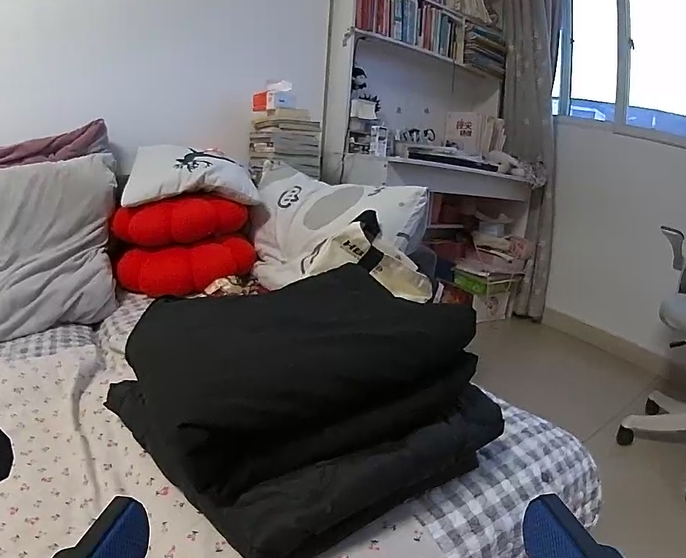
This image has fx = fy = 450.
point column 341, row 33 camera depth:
1.7 metres
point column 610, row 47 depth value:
2.0 metres
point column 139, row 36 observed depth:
1.3 metres
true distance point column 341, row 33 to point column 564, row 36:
1.4 metres
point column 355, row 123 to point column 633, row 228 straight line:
1.5 metres
